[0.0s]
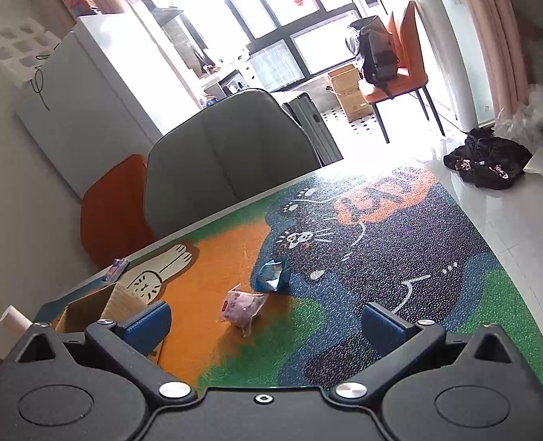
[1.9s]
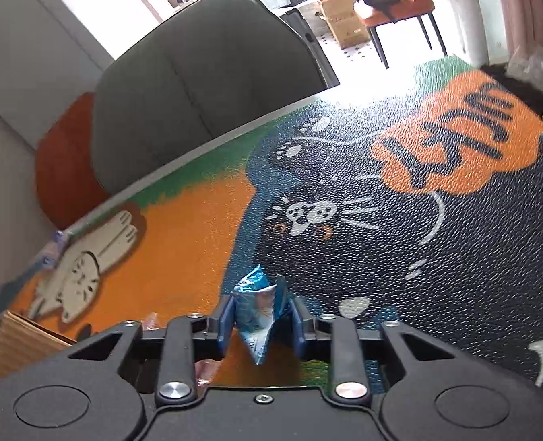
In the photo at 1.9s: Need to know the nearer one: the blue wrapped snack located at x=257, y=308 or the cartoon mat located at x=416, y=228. Looks like the blue wrapped snack.
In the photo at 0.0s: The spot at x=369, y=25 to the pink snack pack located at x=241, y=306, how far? About 176.9 centimeters.
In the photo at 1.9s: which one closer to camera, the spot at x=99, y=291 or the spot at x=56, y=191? The spot at x=99, y=291 is closer to the camera.
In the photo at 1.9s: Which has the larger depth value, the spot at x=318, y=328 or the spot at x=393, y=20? The spot at x=393, y=20, by depth.
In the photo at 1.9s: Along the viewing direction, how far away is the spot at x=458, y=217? Approximately 15.2 centimeters.
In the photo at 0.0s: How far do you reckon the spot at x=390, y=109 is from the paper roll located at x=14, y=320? Roughly 263.1 centimeters.
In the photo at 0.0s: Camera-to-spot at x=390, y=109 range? The spot at x=390, y=109 sits about 224.4 centimeters away.
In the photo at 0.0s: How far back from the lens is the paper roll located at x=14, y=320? The depth is 44.2 centimeters.
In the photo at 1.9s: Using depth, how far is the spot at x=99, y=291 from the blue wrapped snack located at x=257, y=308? They're about 24.5 centimeters apart.
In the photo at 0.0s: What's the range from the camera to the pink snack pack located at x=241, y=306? Depth: 31.6 centimeters.
